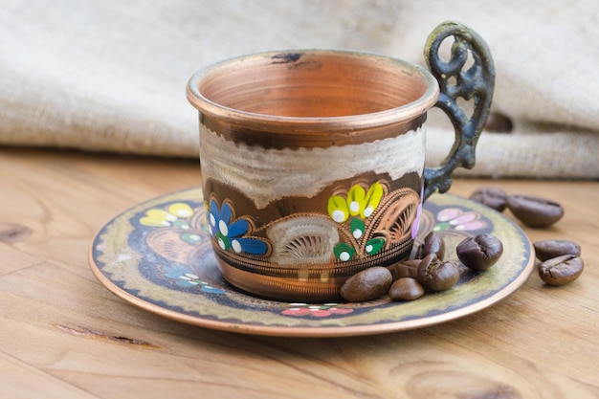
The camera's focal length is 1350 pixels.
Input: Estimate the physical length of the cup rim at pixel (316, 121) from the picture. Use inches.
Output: 2.3
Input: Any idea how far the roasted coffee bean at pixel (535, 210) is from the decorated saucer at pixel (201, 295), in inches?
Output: 4.6
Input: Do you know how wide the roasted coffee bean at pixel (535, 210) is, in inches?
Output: 0.3
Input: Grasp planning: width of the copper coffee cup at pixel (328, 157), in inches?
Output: 2.4
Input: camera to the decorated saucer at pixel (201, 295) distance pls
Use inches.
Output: 12.6
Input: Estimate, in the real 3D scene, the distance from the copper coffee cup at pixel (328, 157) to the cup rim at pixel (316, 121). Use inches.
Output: 0.4
